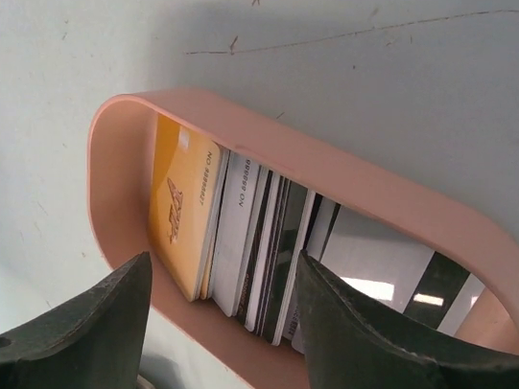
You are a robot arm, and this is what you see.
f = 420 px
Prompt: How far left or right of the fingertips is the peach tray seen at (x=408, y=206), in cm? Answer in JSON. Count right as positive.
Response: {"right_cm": 5.7}

